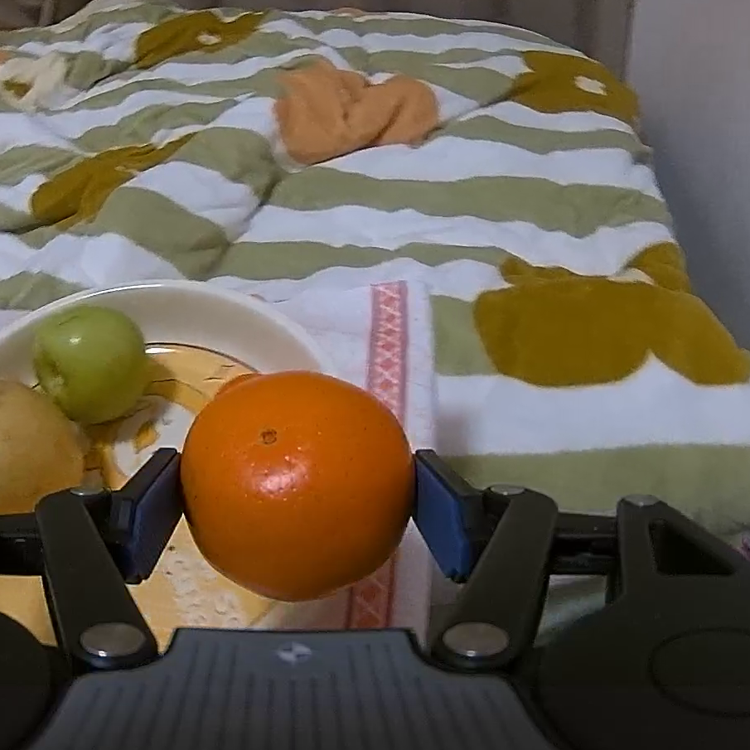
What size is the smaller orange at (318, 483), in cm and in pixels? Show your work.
True size ≈ 4.9 cm
Endpoints: (183, 497), (413, 474)
Size in pixels = √((413 − 183)² + (497 − 474)²) = 231 px
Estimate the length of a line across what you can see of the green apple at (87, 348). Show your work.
True size ≈ 5.2 cm
Endpoints: (73, 307), (111, 419)
Size in pixels = √((111 − 73)² + (419 − 307)²) = 118 px
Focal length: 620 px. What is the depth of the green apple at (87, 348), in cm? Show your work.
Depth = focal length × true size ÷ size in pixels = 620 × 5.2 ÷ 118 = 27.3 cm
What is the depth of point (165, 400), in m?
0.286
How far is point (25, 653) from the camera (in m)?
0.052
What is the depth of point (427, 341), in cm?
30.4
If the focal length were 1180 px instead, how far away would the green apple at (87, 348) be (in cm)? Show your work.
Depth = focal length × true size ÷ size in pixels = 1180 × 5.2 ÷ 118 = 52.0 cm
